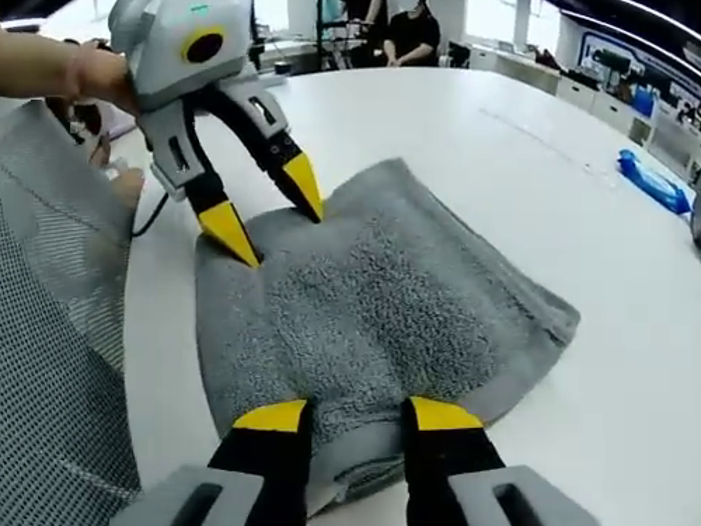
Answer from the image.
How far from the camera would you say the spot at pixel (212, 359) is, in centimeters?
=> Around 13.9 cm
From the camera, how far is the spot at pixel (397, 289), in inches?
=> Around 6.0 in
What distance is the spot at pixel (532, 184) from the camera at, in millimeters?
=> Around 275 mm
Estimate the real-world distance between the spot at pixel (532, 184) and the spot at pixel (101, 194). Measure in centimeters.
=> Around 46.1 cm
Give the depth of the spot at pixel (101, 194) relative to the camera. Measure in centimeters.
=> Around 22.0 cm
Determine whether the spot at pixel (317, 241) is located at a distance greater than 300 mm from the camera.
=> No
